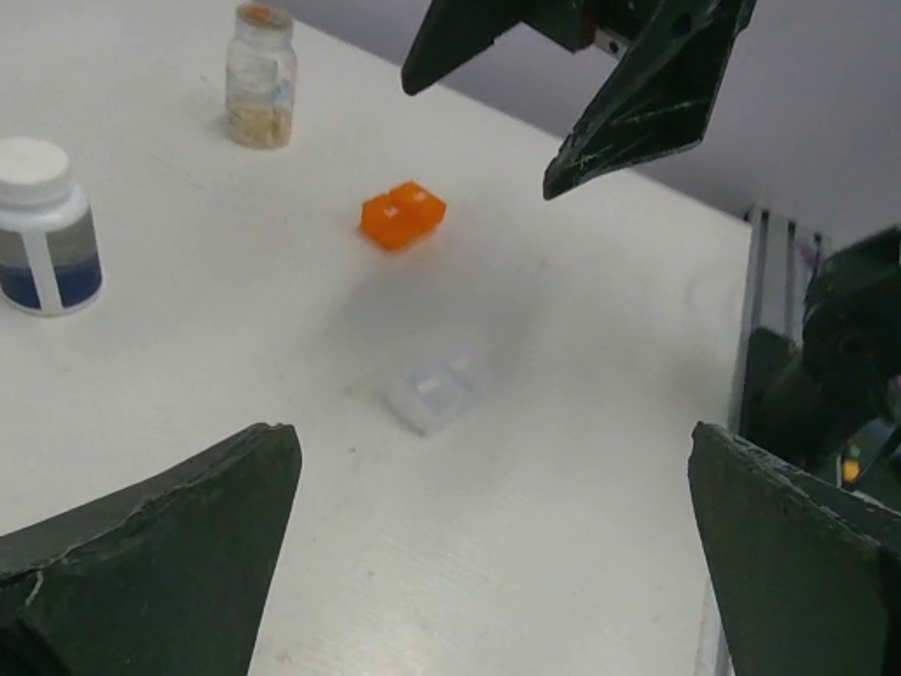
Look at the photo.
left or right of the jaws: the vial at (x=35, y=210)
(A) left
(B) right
(A)
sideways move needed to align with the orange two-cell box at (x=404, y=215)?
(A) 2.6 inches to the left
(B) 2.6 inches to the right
(A)
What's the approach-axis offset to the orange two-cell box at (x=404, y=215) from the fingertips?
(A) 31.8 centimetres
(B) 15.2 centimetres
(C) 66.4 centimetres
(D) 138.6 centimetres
(A)
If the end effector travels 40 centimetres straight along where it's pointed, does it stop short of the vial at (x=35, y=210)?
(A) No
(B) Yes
(A)
